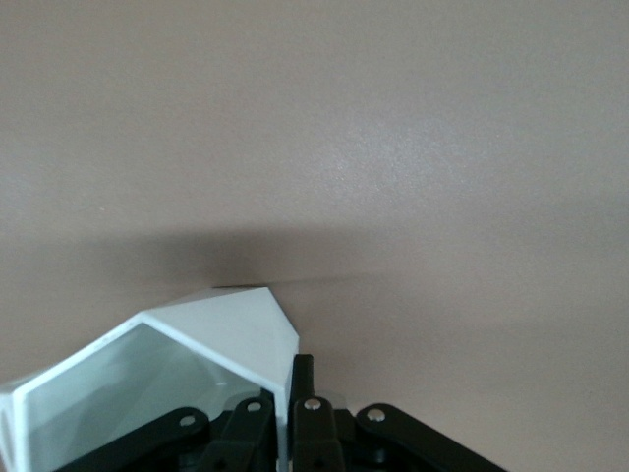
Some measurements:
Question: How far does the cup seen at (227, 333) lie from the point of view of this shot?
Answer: The cup seen at (227, 333) sits about 14.0cm away.

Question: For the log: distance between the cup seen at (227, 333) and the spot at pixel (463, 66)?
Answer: Estimated: 16.7cm.

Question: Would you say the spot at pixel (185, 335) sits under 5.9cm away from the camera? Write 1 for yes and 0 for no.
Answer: 0

